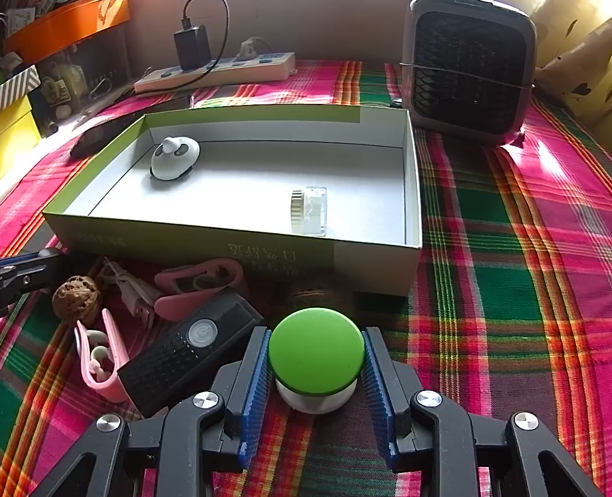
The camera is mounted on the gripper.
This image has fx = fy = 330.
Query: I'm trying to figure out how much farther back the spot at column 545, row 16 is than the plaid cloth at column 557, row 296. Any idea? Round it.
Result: ~16 cm.
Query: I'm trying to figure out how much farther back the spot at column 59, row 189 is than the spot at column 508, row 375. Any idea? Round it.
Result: ~15 cm.
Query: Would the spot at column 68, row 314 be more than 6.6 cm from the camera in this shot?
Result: Yep.
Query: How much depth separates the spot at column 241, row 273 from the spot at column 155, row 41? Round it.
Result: ~38 cm.
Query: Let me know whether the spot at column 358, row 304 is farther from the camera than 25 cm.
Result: Nope.
